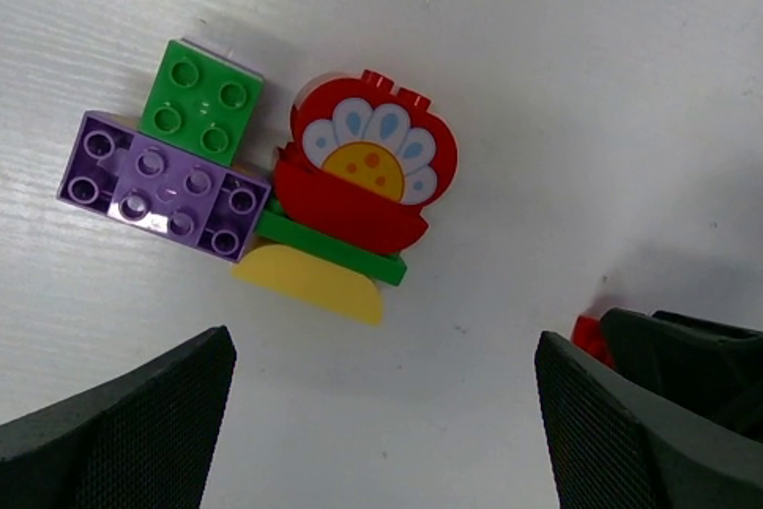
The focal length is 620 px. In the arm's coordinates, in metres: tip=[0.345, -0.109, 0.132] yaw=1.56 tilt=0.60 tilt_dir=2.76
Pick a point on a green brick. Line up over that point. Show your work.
Green brick: pixel (204, 95)
Going straight down, the gripper lands at: (334, 235)
Error right in the image ≈ -0.042 m
Error up in the image ≈ 0.054 m
Image right, in the arm's axes = (cos(yaw), sin(yaw)) = (cos(1.56), sin(1.56)) = (0.011, 1.000)
Image up, in the arm's axes = (-sin(yaw), cos(yaw)) = (-1.000, 0.011)
Move = error right × image right + error up × image up = -0.042 × (0.011, 1.000) + 0.054 × (-1.000, 0.011) = (-0.054, -0.041) m
New position = tip + move = (0.345, -0.109) + (-0.054, -0.041) = (0.291, -0.150) m
Distance to move = √((-0.054)² + (-0.041)²) = 0.068 m
Lined up before moving (within 0.02 m)? 0.068 ≥ 0.02, so no
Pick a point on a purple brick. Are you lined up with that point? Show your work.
Purple brick: pixel (161, 183)
Going straight down, the gripper lands at: (334, 235)
Error right in the image ≈ -0.058 m
Error up in the image ≈ 0.024 m
Image right, in the arm's axes = (cos(yaw), sin(yaw)) = (cos(1.56), sin(1.56)) = (0.011, 1.000)
Image up, in the arm's axes = (-sin(yaw), cos(yaw)) = (-1.000, 0.011)
Move = error right × image right + error up × image up = -0.058 × (0.011, 1.000) + 0.024 × (-1.000, 0.011) = (-0.025, -0.058) m
New position = tip + move = (0.345, -0.109) + (-0.025, -0.058) = (0.320, -0.167) m
Distance to move = √((-0.025)² + (-0.058)²) = 0.063 m
Lined up (within 0.02 m)? 0.063 ≥ 0.02, so no
